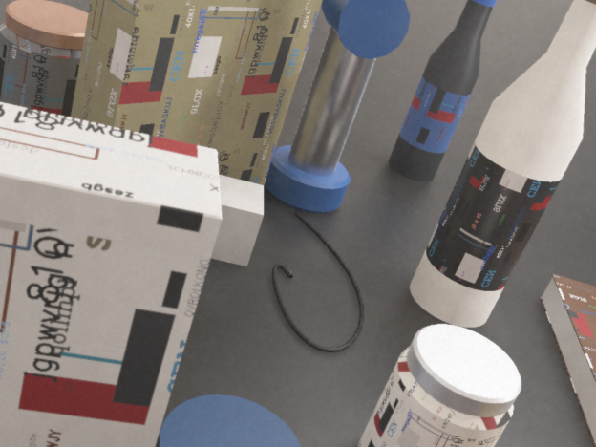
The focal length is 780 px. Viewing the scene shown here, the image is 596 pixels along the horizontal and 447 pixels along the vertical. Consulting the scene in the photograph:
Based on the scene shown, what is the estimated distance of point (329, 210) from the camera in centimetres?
78.9

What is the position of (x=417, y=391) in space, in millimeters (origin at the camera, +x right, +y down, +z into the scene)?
(69, 97, 450)

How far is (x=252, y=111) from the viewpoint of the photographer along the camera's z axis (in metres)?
0.683

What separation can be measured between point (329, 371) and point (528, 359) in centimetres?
19.9

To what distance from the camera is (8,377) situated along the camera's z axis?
33.1 cm

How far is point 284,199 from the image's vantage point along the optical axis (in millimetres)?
776

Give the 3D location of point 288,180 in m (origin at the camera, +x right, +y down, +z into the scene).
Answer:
(-0.009, -0.042, 0.767)

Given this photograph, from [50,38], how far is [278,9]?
189 millimetres

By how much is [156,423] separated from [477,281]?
377mm

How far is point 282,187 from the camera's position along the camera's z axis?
0.774 m

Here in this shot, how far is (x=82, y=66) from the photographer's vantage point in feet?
1.938

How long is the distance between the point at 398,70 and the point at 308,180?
2.050 feet

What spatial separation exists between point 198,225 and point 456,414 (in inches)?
8.54

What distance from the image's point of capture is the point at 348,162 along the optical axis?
3.020ft

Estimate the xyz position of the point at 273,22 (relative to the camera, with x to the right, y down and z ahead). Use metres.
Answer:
(-0.020, -0.165, 0.640)

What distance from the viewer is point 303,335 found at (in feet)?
1.961

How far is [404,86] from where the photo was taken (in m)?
1.255
